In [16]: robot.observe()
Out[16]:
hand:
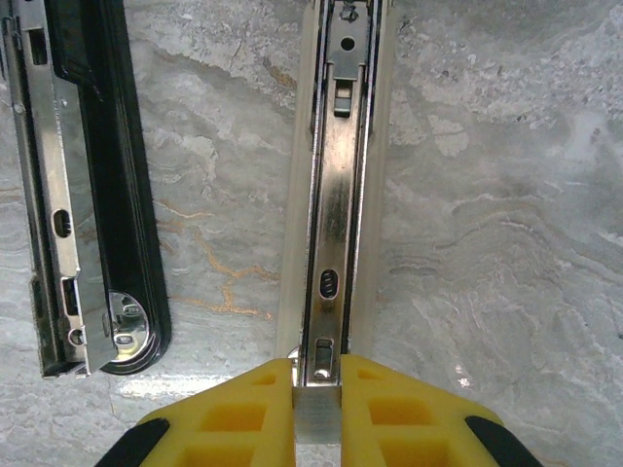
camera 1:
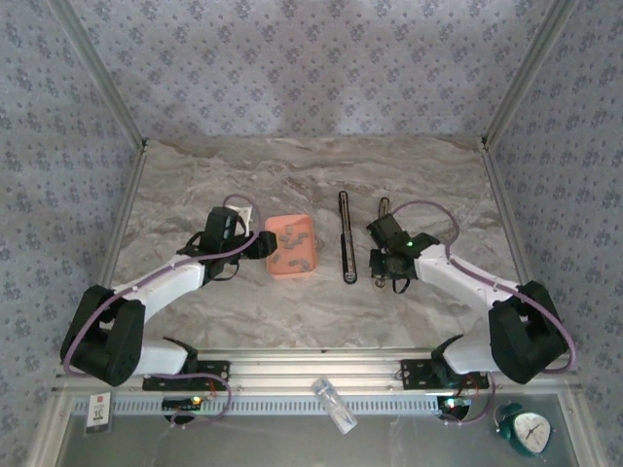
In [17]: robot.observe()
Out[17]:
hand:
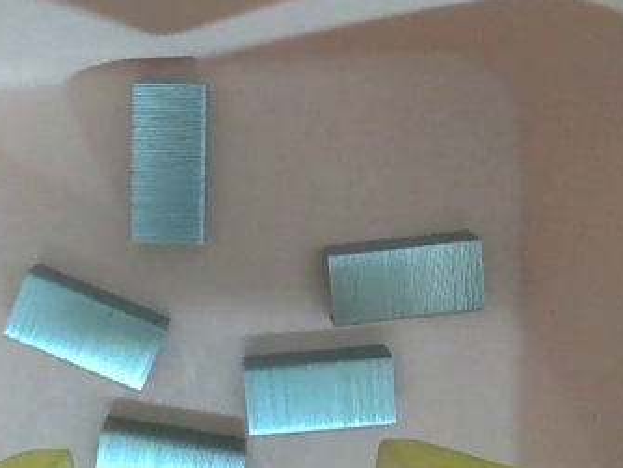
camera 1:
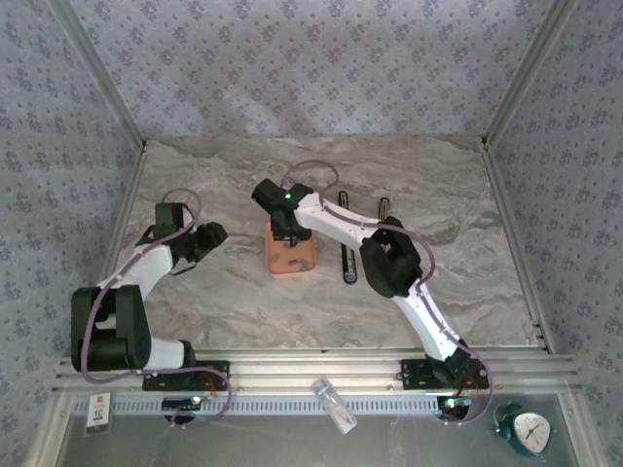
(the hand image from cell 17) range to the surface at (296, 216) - 12.4 centimeters
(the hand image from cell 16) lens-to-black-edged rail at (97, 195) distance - 12.8 centimeters
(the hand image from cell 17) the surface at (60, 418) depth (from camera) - 12.8 centimeters
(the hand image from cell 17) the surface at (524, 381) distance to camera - 13.3 centimeters
